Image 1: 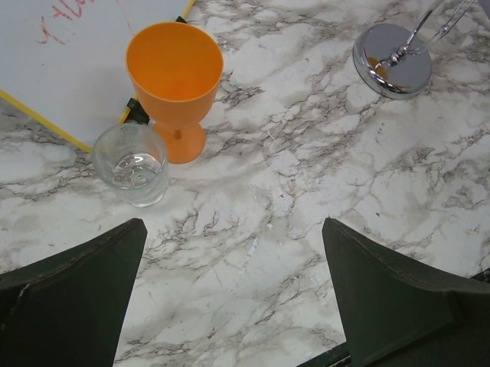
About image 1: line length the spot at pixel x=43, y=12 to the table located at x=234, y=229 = 31.3 cm
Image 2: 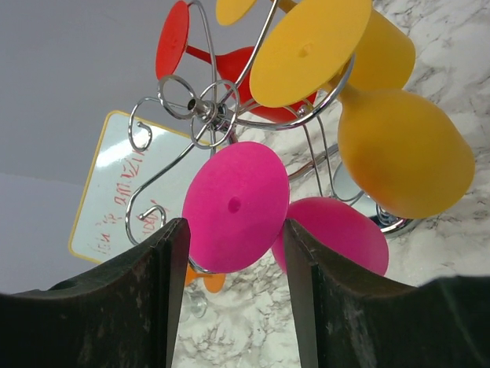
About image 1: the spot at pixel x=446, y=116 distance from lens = 53.5 cm
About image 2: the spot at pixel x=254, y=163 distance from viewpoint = 16.4 cm
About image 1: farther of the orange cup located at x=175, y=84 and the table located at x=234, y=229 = the table
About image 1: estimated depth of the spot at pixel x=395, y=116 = 51.0 cm
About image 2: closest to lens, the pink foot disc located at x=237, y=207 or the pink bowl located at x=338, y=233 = the pink foot disc
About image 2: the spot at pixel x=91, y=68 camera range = 59.4 cm
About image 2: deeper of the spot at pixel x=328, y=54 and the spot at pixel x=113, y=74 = the spot at pixel x=113, y=74
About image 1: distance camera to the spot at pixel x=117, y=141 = 30.5 cm
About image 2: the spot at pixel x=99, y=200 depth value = 69.6 cm
